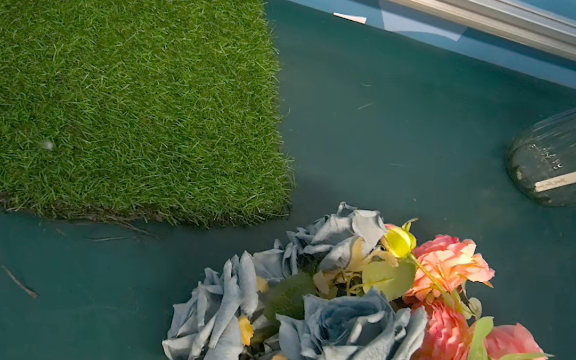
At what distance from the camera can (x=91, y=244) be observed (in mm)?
264

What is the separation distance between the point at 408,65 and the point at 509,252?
0.235 metres

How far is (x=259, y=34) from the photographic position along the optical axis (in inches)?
15.49

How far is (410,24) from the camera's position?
1.655 ft

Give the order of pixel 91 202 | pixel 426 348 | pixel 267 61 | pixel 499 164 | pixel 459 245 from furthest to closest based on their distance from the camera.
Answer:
pixel 499 164 > pixel 267 61 > pixel 459 245 > pixel 426 348 > pixel 91 202

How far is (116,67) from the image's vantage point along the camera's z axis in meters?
0.316

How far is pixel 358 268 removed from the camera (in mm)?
293

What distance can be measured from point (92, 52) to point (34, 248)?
17.2cm

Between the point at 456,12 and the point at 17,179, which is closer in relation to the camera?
the point at 17,179

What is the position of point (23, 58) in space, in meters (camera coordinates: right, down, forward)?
(-0.236, -0.101, 0.287)

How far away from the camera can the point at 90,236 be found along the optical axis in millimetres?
265

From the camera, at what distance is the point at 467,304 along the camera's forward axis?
351 mm

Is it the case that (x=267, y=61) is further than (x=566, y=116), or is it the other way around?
(x=566, y=116)

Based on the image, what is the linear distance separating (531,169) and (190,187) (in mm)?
391

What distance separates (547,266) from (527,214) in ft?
0.183

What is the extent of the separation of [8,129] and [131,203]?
0.378 ft

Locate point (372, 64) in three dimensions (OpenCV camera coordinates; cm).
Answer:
(10.1, -13.4, 46.4)

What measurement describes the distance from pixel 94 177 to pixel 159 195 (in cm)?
5.4

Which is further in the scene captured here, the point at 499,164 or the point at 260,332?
the point at 499,164

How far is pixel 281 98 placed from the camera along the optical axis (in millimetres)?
387

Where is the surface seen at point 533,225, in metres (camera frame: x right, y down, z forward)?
(0.278, 0.049, 0.458)

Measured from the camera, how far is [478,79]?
0.530m

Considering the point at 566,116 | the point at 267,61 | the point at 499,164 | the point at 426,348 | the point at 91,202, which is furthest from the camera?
the point at 499,164
